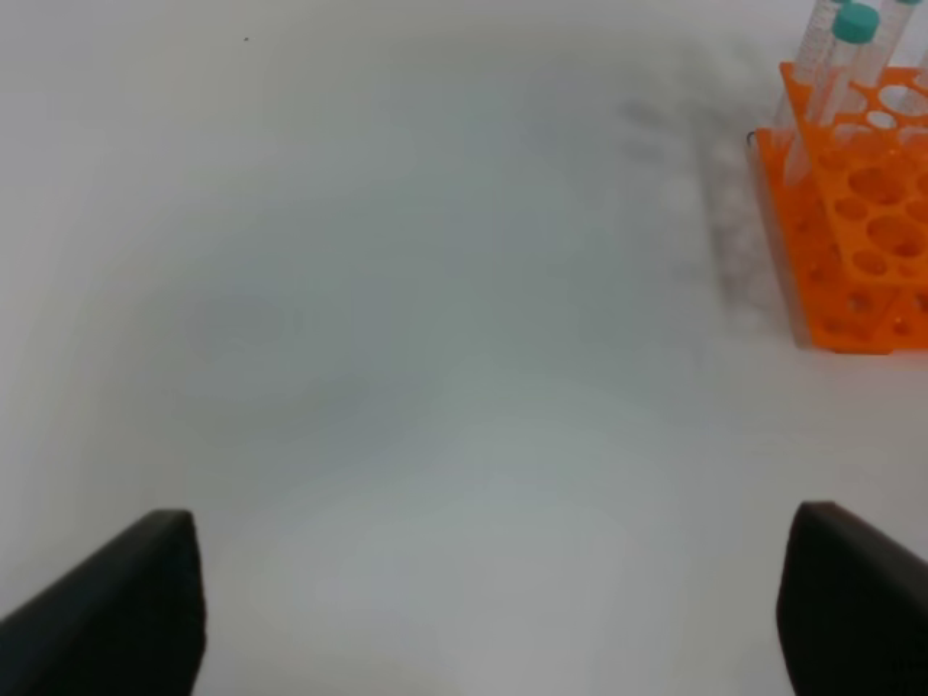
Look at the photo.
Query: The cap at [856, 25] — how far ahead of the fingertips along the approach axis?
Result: 397 millimeters in the pointing direction.
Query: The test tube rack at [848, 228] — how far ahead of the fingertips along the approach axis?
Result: 348 millimeters in the pointing direction.
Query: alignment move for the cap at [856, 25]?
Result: 202 millimeters to the right and 51 millimeters up in the gripper's own frame.
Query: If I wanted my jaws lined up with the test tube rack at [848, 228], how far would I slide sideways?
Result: About 195 millimeters to the right.
